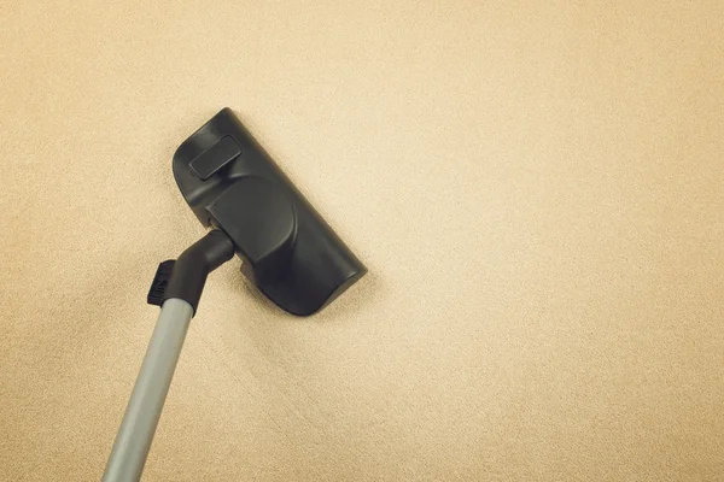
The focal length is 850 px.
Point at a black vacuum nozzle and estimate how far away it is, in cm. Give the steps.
Pixel: (263, 217)
Edge pixels: (193, 135), (331, 299)
Apparent size = √((331 - 193)² + (299 - 135)²) = 214 px
True size ≈ 27.0 cm
Distance from the camera = focal length × true size / apparent size = 850 × 27.0 / 214 = 107.2 cm
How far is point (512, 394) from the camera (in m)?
1.170
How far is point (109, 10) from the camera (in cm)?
123.0
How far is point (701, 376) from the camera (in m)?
1.191
